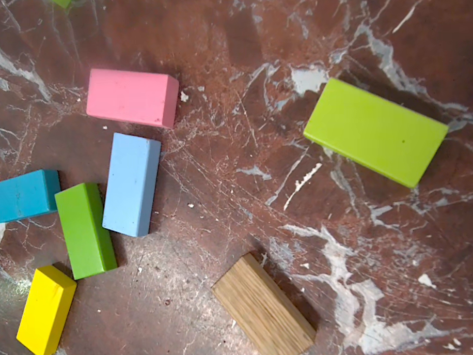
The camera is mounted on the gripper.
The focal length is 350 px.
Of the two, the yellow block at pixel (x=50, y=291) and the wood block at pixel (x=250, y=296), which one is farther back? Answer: The yellow block.
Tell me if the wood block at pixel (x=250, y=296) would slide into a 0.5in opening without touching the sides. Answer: No.
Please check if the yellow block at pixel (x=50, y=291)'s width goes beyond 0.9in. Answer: Yes.
